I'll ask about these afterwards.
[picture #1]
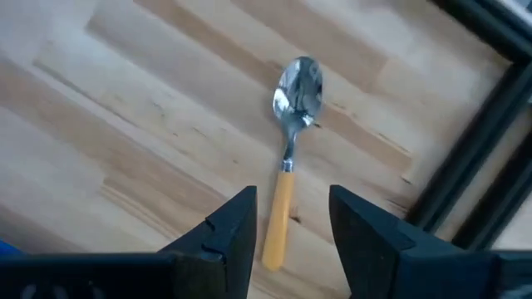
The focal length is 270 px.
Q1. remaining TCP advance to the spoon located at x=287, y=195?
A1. 120 mm

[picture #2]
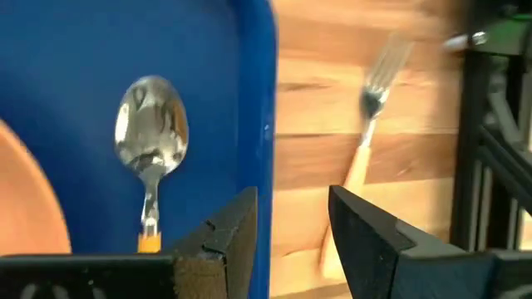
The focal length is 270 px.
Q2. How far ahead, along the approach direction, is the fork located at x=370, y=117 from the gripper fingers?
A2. 132 mm

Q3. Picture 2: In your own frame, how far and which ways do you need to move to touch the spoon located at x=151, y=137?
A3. 81 mm left, 6 mm up and 59 mm forward

